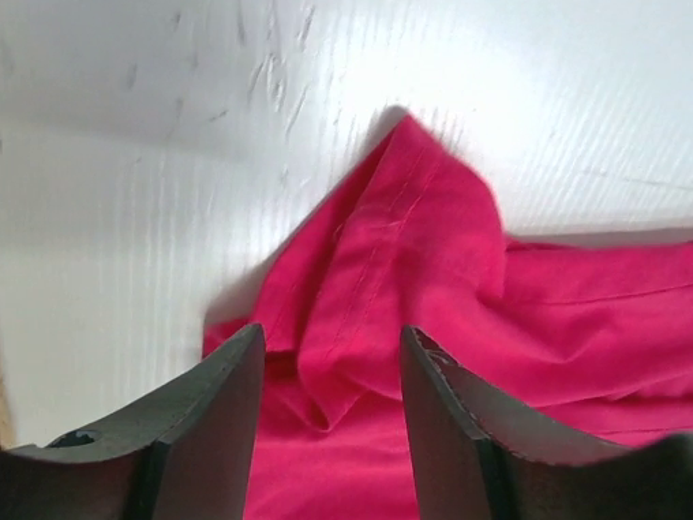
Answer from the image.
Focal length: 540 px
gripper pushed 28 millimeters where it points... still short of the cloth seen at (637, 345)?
yep
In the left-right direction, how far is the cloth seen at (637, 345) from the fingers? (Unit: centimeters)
About 14.7 centimeters right, I think.
